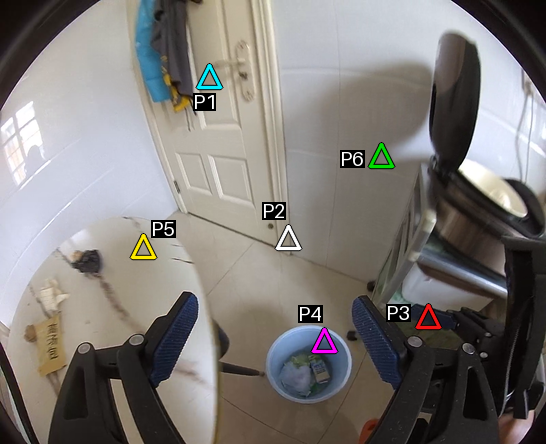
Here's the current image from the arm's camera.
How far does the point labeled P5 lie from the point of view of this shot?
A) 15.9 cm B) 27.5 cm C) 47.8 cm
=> B) 27.5 cm
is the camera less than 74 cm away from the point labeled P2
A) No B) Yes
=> A) No
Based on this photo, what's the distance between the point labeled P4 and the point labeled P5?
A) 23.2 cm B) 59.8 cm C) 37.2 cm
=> B) 59.8 cm
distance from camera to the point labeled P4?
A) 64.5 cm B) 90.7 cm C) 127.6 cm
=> A) 64.5 cm
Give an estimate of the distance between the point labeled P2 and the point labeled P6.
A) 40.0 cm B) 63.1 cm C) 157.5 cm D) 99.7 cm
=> B) 63.1 cm
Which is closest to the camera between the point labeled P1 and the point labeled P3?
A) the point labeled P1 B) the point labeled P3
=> B) the point labeled P3
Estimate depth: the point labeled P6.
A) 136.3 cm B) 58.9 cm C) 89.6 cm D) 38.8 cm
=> B) 58.9 cm
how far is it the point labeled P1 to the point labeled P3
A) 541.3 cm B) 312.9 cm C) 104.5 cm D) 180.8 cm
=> C) 104.5 cm
